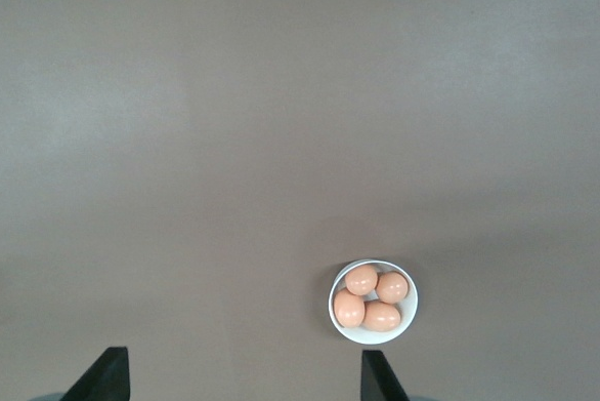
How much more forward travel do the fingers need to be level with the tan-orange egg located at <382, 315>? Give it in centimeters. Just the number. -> 32.7
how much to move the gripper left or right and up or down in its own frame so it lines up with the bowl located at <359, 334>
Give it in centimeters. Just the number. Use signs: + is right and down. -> 12.8, 14.4
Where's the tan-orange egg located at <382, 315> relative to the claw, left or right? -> right
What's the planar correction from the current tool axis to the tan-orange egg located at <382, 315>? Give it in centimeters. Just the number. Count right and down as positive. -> 15.1, 10.8
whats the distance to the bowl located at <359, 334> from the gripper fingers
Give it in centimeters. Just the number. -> 40.1
